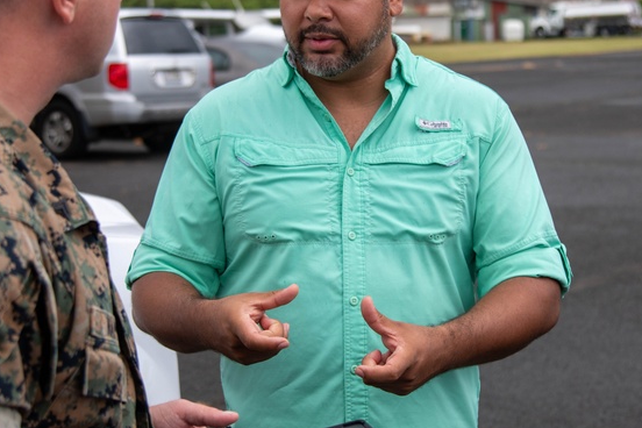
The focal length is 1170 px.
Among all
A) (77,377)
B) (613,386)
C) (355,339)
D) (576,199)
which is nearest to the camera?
(77,377)

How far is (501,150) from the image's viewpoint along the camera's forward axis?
2.58 metres

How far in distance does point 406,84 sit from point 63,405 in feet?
4.47

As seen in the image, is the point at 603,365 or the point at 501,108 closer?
the point at 501,108

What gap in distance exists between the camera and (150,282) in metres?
2.56

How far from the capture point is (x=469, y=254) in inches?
103

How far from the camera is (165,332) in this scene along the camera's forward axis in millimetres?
2498

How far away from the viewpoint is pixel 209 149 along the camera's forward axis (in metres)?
2.62

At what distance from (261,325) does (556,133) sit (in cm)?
1477

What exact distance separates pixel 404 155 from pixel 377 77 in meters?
0.24

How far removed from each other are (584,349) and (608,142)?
30.6 ft

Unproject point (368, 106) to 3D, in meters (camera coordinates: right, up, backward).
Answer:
(0.11, 0.24, -2.66)

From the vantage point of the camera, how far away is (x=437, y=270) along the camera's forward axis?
2516mm

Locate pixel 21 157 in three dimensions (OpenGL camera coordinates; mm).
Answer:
(-381, 72, -1480)

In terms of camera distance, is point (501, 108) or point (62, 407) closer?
point (62, 407)

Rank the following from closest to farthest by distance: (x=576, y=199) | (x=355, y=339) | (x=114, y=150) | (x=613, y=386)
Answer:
(x=355, y=339), (x=613, y=386), (x=576, y=199), (x=114, y=150)

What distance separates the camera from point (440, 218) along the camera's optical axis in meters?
2.50

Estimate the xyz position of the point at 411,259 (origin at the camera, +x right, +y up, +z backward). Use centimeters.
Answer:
(19, -10, -249)

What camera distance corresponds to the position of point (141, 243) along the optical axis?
2643 mm

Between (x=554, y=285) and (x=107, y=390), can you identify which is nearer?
(x=107, y=390)

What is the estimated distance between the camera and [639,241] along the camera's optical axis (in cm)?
884

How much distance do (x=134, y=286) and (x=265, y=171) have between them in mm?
396

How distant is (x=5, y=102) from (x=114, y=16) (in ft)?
0.76
